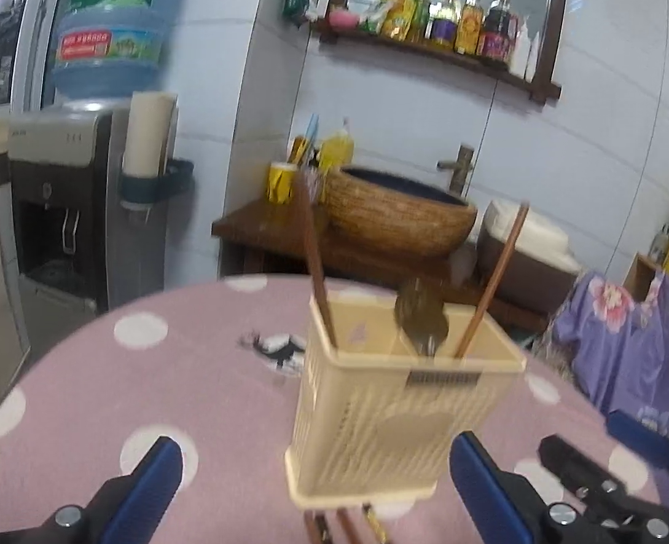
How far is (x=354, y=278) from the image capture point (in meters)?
0.81

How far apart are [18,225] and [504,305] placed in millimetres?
1134

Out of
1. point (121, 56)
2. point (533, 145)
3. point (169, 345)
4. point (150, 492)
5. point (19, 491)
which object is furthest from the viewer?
point (533, 145)

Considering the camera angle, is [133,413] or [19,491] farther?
[133,413]

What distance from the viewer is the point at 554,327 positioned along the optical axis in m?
0.74

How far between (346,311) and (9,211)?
2.971 ft

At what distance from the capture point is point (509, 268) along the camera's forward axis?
711mm

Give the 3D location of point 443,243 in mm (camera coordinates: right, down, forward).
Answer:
(244, -69, 821)

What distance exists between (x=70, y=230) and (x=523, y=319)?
3.279 ft

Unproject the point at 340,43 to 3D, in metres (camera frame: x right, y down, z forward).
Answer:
(0.028, -0.731, 1.039)

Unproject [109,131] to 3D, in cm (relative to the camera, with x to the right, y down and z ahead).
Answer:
(-41.5, -28.7, 58.9)

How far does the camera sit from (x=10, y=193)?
63.9cm

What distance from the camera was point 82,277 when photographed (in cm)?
70.1

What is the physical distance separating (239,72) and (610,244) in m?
1.25

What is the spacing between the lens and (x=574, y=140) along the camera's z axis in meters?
0.98

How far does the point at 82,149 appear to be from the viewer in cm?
56.5

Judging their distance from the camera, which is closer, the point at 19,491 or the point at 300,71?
the point at 19,491

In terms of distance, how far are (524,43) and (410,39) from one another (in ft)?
1.11

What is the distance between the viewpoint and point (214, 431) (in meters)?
0.30

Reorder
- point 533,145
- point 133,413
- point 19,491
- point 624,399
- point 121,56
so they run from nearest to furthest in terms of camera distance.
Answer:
point 19,491
point 133,413
point 121,56
point 624,399
point 533,145

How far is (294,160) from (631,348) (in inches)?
42.03

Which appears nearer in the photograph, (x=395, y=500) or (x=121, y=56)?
(x=395, y=500)

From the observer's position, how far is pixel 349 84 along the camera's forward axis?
3.549ft
